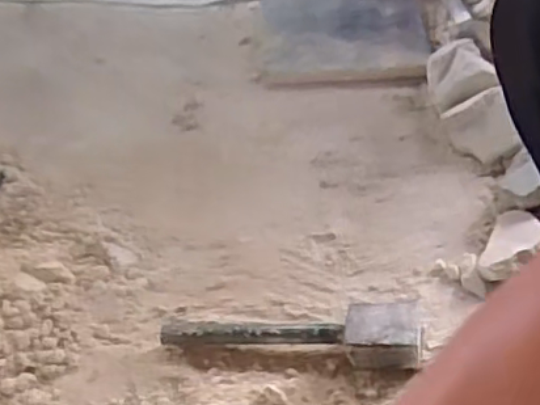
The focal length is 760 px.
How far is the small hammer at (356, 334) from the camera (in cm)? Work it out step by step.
Opposite edges: (160, 336), (423, 336)
True span parallel to the image plane ~ 26.6 cm
Apparent span = 423 - 160 = 263 px
Depth = focal length * true span / apparent span = 760 * 26.6 / 263 = 76.9 cm
